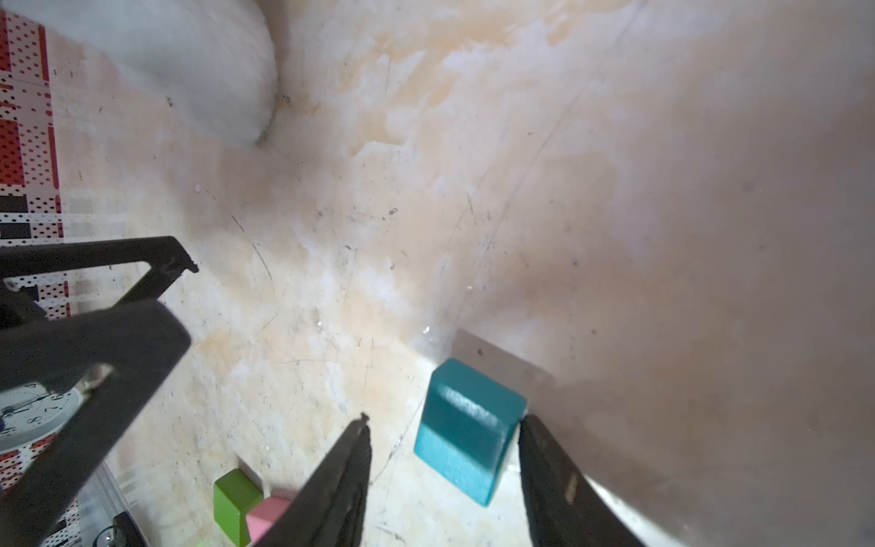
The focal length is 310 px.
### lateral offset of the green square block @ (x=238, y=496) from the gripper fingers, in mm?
Left by 126 millimeters

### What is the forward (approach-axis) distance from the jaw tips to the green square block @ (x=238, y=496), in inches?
2 inches

